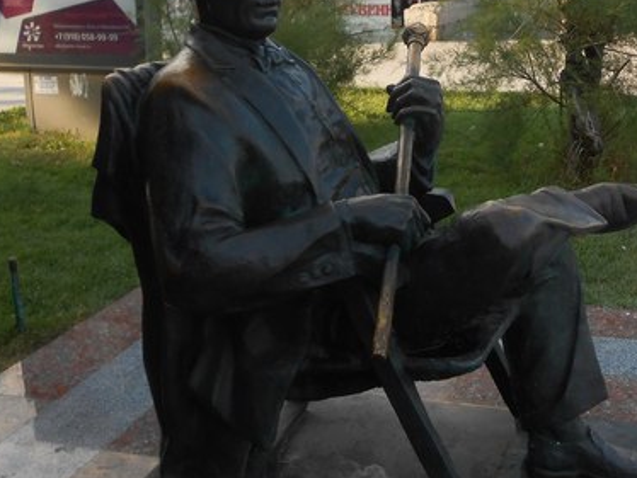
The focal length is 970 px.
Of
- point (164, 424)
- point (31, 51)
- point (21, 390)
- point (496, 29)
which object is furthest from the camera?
point (31, 51)

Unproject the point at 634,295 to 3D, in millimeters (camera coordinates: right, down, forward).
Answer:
(1627, 291, 4952)

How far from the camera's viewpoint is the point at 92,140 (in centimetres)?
933

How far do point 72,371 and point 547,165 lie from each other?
4.39 m

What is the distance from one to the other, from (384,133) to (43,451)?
587 centimetres

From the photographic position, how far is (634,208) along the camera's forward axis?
8.01 ft

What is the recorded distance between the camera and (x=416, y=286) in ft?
7.50

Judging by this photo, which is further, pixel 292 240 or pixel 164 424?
pixel 164 424

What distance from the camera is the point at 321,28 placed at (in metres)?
7.78

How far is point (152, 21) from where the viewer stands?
8401mm

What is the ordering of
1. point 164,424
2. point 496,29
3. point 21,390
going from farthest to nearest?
point 496,29 → point 21,390 → point 164,424

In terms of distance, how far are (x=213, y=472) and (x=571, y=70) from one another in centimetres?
523

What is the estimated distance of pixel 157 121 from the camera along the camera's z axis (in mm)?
2225

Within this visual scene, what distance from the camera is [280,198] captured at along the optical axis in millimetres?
2278

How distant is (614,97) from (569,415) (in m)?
4.86

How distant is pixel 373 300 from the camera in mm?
2289

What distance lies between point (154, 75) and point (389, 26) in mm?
6948

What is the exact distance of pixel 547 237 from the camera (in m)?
2.19

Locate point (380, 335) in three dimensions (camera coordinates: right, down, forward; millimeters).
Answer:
(130, 201, 2039)

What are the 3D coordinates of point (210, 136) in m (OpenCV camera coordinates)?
(-0.24, -0.23, 2.18)

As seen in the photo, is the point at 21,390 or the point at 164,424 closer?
the point at 164,424

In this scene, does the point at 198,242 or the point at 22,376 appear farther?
the point at 22,376

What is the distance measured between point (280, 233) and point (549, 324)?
805 mm
